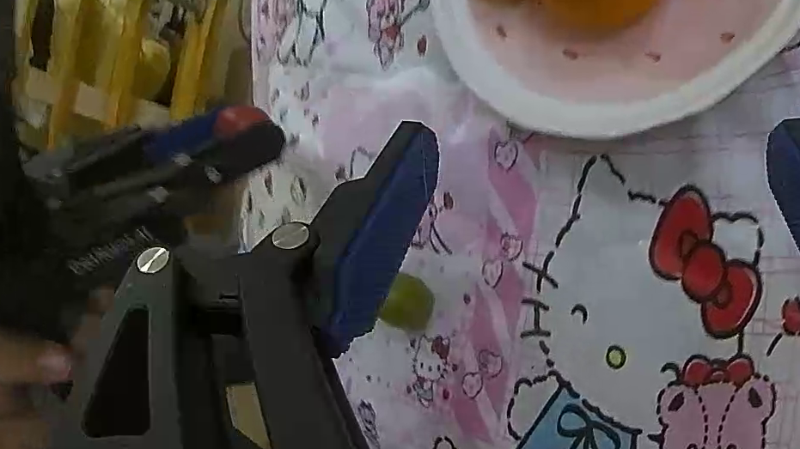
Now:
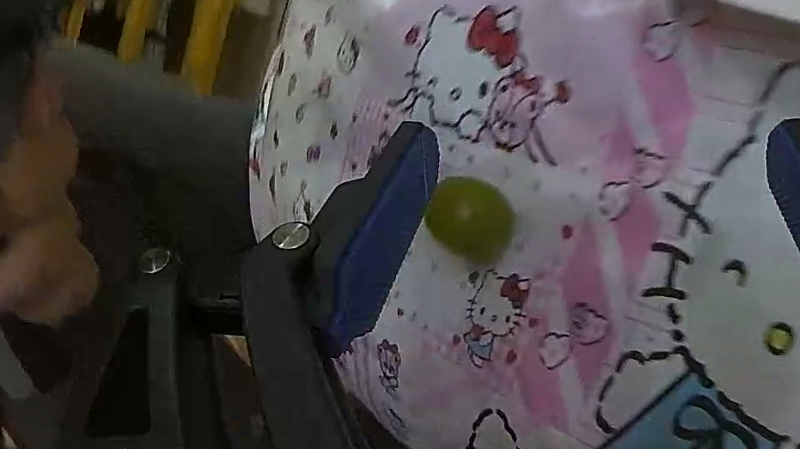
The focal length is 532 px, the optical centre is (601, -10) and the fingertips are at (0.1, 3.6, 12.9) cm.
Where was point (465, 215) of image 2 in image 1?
[398, 299]
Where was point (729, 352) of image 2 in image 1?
[585, 370]
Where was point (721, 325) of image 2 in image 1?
[576, 352]
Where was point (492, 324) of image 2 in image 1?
[429, 373]
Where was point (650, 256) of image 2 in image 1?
[521, 308]
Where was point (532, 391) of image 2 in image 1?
[463, 417]
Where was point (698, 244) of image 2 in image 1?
[551, 296]
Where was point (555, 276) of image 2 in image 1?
[464, 331]
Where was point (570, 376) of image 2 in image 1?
[485, 402]
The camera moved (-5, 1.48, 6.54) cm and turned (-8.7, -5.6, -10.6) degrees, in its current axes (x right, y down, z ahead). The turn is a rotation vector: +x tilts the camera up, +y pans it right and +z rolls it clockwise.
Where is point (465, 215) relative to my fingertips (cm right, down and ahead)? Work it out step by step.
Same point in image 1: (398, 299)
Lens distortion: too large to triangulate
Estimated depth ≈ 16.1 cm
Right of the camera ≈ -4.5 cm
Down from the camera ≈ 7.5 cm
From the fingertips = (right, down, depth) - fingertips = (-4.5, 7.5, 16.1) - (0.1, 3.6, 12.9) = (-4.6, 3.9, 3.2) cm
Between the fingers? no
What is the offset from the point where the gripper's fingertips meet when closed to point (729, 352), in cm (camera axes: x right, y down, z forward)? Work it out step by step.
Same point in image 1: (585, 370)
Lens distortion: too large to triangulate
Estimated depth ≈ 12.3 cm
Right of the camera ≈ 3.7 cm
Down from the camera ≈ 10.4 cm
From the fingertips = (right, down, depth) - fingertips = (3.7, 10.4, 12.3) - (0.1, 3.6, 12.9) = (3.6, 6.8, -0.6) cm
Between the fingers? no
